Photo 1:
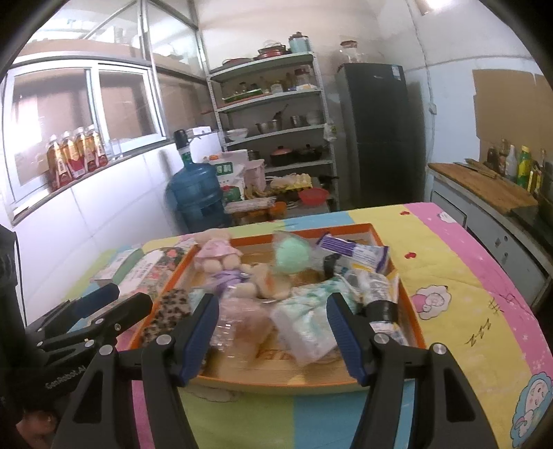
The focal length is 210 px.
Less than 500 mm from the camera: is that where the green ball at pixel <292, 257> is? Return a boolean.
True
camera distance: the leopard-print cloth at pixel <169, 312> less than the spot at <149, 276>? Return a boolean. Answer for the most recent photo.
True
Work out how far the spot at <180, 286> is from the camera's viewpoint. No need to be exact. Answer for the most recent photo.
Roughly 296 mm from the viewpoint.
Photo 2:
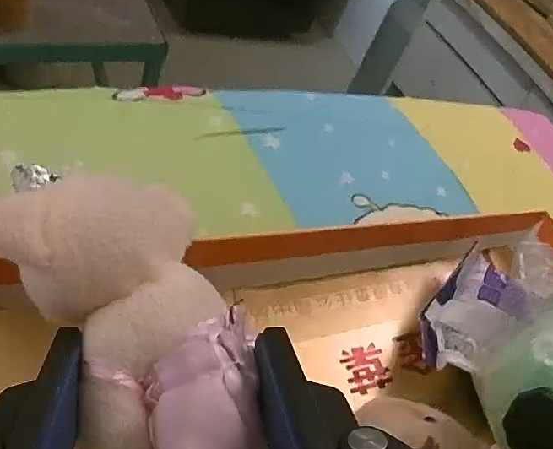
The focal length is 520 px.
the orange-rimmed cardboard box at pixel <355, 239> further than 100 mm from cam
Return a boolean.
True
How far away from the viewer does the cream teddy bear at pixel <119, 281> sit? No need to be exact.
Around 106 mm.
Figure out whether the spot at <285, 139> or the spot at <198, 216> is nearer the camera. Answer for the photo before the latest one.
I'd say the spot at <198, 216>.
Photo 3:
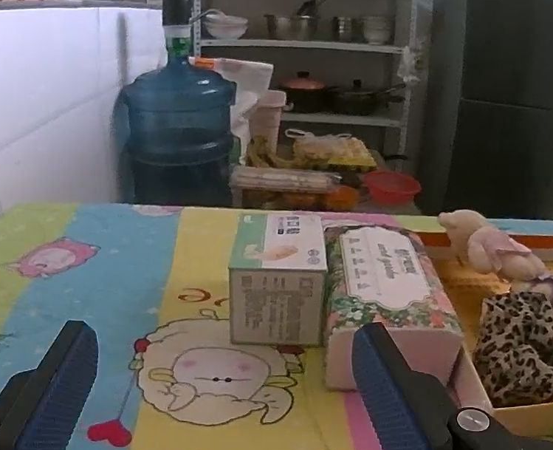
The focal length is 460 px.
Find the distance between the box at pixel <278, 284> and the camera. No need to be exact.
299 mm.
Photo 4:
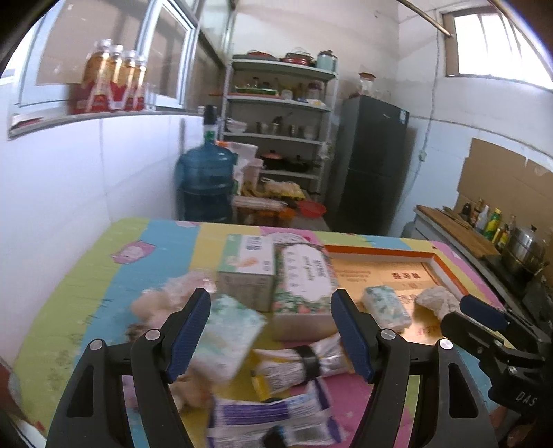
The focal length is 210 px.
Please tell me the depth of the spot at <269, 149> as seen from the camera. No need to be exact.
Approximately 2095 mm.
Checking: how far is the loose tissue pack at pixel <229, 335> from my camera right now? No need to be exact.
Close to 162 mm.
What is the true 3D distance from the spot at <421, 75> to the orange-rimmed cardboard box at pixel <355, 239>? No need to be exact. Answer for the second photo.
Looks like 1026 mm.
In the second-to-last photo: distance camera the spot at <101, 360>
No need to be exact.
294 mm, roughly.
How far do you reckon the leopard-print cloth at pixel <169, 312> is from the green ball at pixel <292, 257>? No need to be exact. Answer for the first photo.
144 mm or so.
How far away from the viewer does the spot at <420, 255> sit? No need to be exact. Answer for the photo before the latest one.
About 335 mm.
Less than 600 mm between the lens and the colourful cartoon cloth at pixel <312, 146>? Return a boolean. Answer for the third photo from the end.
True
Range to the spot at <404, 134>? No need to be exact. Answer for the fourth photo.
Its depth is about 1576 mm.
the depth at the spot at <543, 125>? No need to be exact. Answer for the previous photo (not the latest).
It's roughly 1883 mm from the lens.
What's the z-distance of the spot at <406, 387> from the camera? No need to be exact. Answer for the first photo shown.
About 122 mm from the camera.
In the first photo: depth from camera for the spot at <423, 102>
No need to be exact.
Roughly 1225 mm.
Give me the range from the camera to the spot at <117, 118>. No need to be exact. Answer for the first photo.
Close to 701 mm.
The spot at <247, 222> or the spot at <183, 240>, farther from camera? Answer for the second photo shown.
I think the spot at <247, 222>.
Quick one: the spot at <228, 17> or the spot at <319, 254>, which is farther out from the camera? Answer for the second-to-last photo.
It would be the spot at <228, 17>.
